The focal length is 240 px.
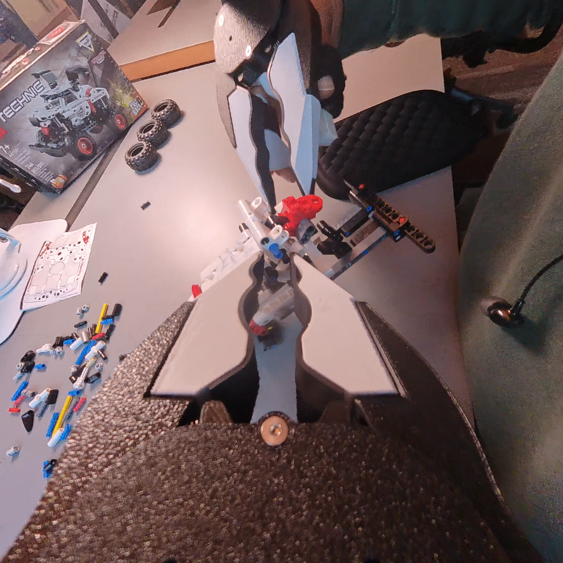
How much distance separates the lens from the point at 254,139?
0.634 ft

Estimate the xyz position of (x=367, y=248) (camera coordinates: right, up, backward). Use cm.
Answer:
(5.8, 2.2, -15.9)

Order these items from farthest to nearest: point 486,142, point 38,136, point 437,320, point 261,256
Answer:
point 38,136 → point 486,142 → point 437,320 → point 261,256

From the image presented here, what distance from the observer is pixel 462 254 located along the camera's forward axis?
0.203 metres

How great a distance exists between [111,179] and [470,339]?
0.588m

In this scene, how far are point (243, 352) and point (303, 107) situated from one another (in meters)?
0.164

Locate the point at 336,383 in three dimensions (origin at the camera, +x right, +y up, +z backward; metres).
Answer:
(0.015, -0.028, -0.066)

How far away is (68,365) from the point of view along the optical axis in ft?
0.974

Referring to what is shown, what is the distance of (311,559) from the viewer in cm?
3.7

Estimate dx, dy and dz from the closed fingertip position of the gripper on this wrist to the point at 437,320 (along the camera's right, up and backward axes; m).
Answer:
(0.138, -0.049, -0.056)

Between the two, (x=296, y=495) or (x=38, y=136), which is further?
(x=38, y=136)

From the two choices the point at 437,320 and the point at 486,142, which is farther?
the point at 486,142

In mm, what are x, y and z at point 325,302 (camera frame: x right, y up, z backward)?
(18, -9, -97)

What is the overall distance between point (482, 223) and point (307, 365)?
19.8 cm

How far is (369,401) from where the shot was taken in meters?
0.062

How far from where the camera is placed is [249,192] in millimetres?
336

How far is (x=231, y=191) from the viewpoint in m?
0.347

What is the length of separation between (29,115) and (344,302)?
612 millimetres

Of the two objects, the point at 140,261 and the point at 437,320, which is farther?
the point at 140,261

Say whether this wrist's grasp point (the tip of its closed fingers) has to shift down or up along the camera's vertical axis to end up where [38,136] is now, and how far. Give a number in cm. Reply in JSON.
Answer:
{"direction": "up", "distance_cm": 24.0}

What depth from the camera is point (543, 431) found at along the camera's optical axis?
4.79 inches

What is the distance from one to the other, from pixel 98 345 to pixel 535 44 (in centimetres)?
133.0

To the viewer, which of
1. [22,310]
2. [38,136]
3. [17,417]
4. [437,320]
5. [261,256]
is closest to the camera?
[261,256]

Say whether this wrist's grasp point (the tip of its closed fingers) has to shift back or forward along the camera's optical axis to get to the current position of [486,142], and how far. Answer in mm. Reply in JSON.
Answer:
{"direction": "forward", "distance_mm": 178}

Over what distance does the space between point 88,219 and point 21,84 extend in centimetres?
22.3

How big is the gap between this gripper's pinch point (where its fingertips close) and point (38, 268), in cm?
45.4

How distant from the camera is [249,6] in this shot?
0.544 ft
